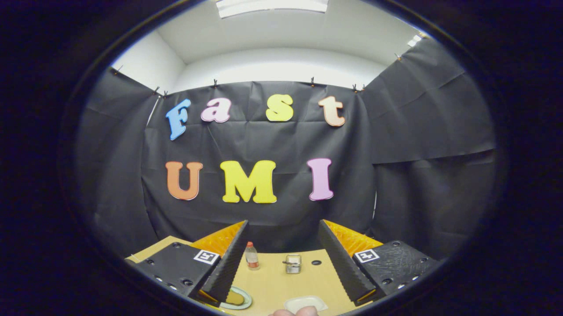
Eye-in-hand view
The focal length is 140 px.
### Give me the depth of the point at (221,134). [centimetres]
It's about 89.8 cm away.

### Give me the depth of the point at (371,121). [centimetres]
It's about 91.4 cm away.

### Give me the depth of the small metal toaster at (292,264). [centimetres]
It's about 47.8 cm away.

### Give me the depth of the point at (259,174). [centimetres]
It's about 89.3 cm away.

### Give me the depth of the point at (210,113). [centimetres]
It's about 90.5 cm away.

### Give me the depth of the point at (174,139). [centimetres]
It's about 84.2 cm away.

